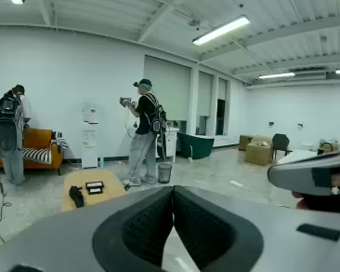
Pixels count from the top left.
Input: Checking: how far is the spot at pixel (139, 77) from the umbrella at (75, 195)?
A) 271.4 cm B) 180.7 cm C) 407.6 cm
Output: A)
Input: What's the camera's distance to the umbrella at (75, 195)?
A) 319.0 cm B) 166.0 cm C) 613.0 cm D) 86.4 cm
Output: D)
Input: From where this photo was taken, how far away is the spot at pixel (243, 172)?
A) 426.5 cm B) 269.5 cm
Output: B)
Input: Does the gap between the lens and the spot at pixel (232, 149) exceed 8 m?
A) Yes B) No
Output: B)
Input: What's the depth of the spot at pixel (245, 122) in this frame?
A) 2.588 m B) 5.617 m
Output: B)
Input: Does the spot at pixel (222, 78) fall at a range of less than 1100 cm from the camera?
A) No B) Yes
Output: B)
